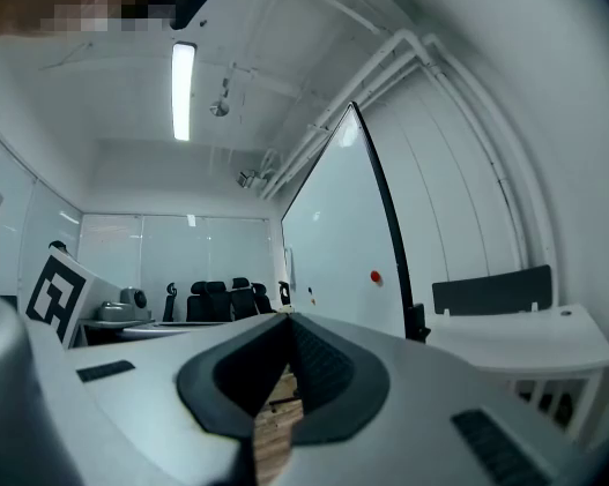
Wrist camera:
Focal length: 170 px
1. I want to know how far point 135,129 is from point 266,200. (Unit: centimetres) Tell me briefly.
Around 277 cm.
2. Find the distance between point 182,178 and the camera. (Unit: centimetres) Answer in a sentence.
The depth is 262 cm.
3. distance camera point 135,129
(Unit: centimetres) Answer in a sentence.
Point 135,129 sits about 176 cm away.
